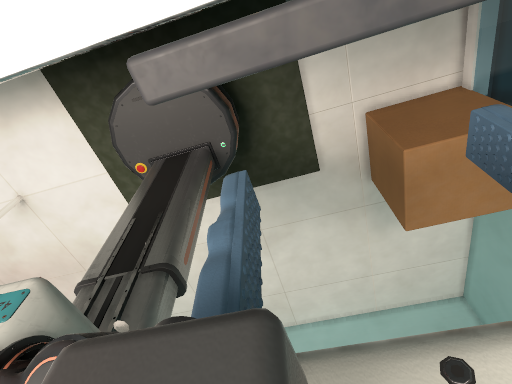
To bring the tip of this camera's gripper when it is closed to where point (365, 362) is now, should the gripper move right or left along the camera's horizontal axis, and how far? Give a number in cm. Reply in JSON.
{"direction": "right", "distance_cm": 1.8}

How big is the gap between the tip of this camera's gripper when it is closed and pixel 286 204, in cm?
150.1

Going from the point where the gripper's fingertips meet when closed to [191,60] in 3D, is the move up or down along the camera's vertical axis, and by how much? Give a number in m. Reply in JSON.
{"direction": "up", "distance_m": 0.150}

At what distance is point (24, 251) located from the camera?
181.4cm

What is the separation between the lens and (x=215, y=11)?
1.114 m

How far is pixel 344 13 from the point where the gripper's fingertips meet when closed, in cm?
27.6

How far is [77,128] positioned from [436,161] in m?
1.532

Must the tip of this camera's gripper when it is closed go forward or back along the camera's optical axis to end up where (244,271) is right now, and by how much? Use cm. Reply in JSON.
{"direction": "back", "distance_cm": 5.1}

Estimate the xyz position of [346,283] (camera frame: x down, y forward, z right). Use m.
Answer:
(0.624, 1.989, 0.618)

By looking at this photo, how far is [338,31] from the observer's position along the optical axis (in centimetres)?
32.2

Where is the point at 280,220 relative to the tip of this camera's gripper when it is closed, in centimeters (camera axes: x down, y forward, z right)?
(16.7, 155.2, 14.2)

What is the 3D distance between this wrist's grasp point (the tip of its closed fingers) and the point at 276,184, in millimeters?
1423

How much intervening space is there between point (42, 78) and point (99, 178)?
51.0 centimetres

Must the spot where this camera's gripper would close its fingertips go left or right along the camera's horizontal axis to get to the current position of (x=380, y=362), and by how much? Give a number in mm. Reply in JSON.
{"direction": "right", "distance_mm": 20}

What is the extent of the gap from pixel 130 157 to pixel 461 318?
225.9 centimetres

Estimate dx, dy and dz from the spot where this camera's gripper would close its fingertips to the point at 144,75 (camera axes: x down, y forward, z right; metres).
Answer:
(-0.136, 0.209, -0.132)

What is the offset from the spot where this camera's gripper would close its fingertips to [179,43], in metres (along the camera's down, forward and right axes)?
(-0.166, 0.194, -0.086)

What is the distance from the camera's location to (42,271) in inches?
75.29

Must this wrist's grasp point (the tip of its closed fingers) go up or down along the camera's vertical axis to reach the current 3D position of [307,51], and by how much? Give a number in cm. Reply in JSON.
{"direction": "up", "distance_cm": 15.9}

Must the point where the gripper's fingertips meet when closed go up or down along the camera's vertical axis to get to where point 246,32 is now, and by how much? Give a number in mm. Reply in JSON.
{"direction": "up", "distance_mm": 174}
